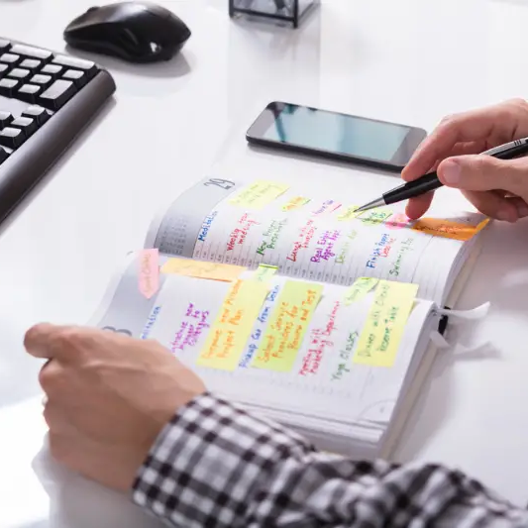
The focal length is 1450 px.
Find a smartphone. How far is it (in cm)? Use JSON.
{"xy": [336, 135], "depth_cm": 103.9}
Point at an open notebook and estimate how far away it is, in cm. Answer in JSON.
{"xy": [297, 303], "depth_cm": 86.2}
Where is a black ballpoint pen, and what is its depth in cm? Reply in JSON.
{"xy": [435, 183], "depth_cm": 94.4}
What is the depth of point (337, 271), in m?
0.893
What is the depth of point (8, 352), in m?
0.865
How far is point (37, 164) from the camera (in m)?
0.994
